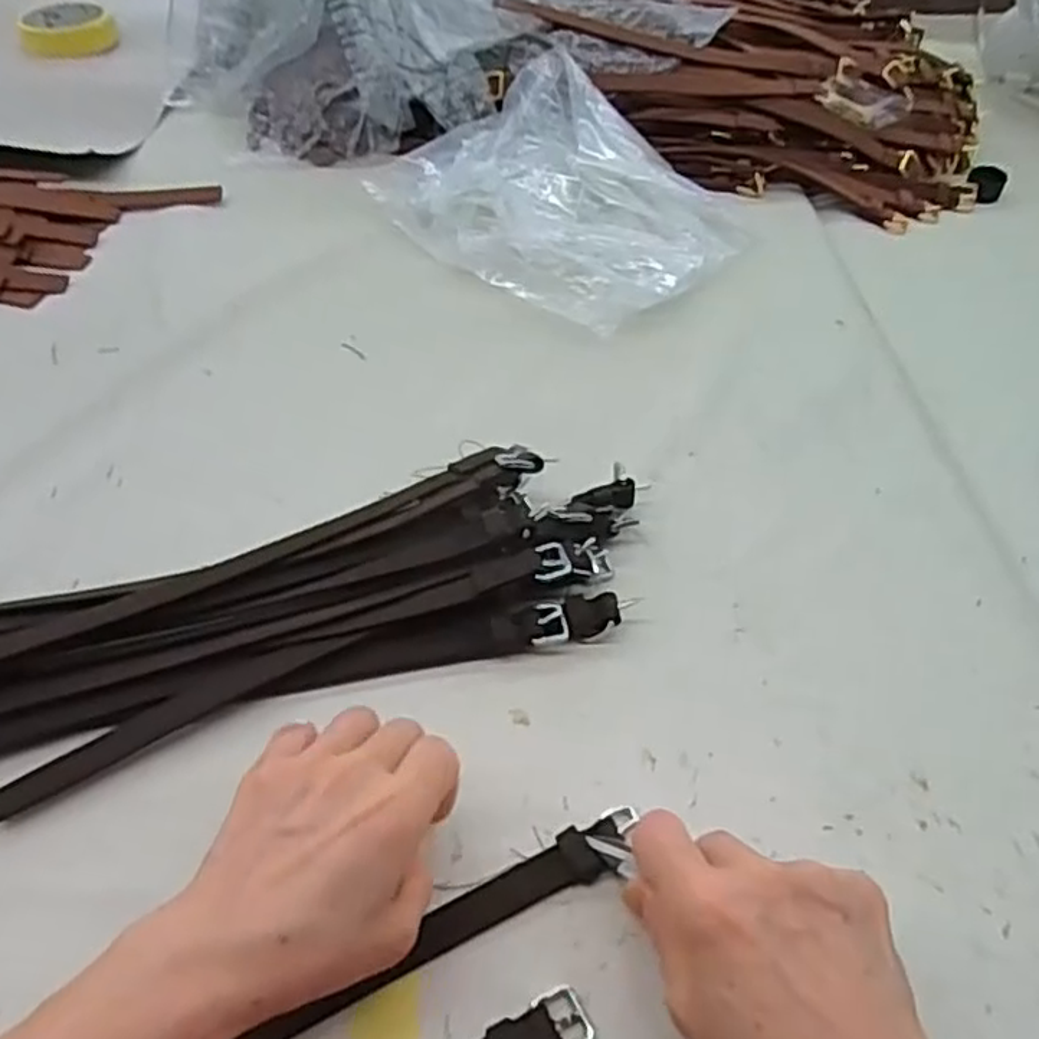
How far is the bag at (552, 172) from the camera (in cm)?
63.6
